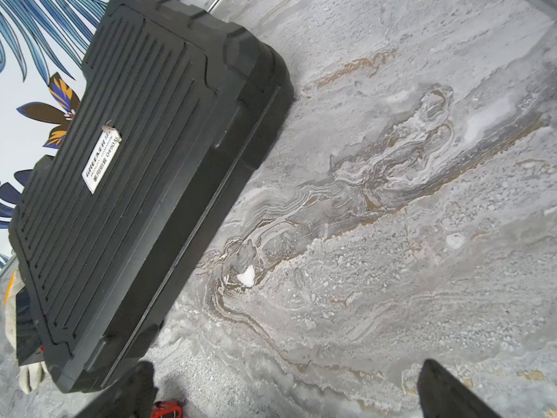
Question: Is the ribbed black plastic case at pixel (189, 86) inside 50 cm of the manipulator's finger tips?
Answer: Yes

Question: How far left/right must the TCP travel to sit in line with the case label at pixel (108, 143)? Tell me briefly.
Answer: 18.7 cm left or so.

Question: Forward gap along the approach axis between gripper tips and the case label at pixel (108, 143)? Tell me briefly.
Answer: About 21.9 cm along the axis.

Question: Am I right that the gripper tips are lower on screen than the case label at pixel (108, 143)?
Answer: Yes.

